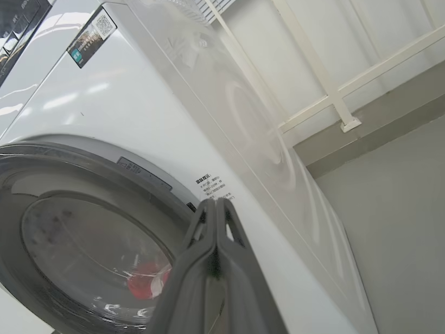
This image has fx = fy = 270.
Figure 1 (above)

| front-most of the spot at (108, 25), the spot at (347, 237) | the spot at (108, 25) |
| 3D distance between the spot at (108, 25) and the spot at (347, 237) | 785 mm |
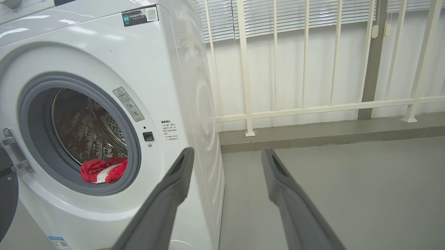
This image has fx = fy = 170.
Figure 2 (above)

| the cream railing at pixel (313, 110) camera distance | 1236 mm |
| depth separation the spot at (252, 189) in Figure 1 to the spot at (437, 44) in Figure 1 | 785 mm |
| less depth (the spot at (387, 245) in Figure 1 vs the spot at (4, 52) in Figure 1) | the spot at (4, 52) in Figure 1 |
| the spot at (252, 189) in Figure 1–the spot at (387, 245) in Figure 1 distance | 543 mm |
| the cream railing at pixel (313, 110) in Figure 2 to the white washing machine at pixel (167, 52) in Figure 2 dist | 1204 mm |
